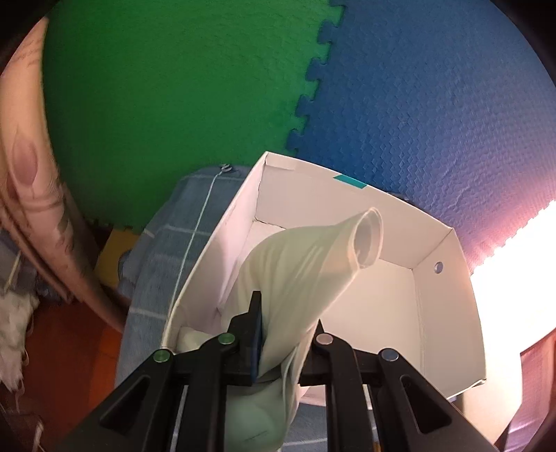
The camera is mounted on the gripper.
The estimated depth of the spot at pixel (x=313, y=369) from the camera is 2.7 in.
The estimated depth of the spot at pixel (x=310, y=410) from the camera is 6.6 in.
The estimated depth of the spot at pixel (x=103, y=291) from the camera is 15.7 in.
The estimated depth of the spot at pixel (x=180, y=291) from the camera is 8.6 in.
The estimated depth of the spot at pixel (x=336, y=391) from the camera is 2.0 in.
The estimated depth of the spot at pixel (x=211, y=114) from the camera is 13.2 in.
